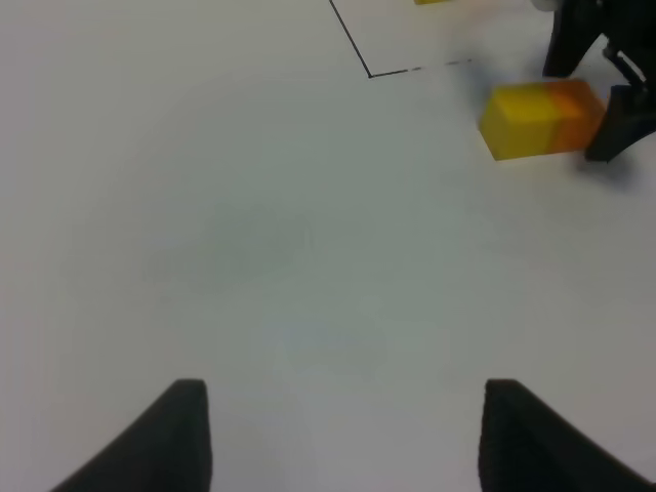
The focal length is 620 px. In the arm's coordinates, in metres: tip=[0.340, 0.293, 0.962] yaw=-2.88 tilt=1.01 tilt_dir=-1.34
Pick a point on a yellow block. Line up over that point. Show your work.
Yellow block: pixel (551, 117)
Where the gripper would land: below the picture
Offset right in the picture ~ 0.167 m
Offset up in the picture ~ 0.290 m
Picture right, in the arm's axes = (cos(yaw), sin(yaw)) = (cos(-2.88), sin(-2.88)) = (-0.966, -0.259)
Picture up, in the arm's axes = (-sin(yaw), cos(yaw)) = (0.259, -0.966)
Move = offset right * picture right + offset up * picture up = 0.167 * (-0.966, -0.259) + 0.290 * (0.259, -0.966) = (-0.086, -0.323) m
Target = tip + move = (0.340, 0.293) + (-0.086, -0.323) = (0.254, -0.030) m
Distance to move = sqrt((-0.086)**2 + (-0.323)**2) = 0.334 m
Lined up already (within 0.02 m)? 0.334 >= 0.02, so no
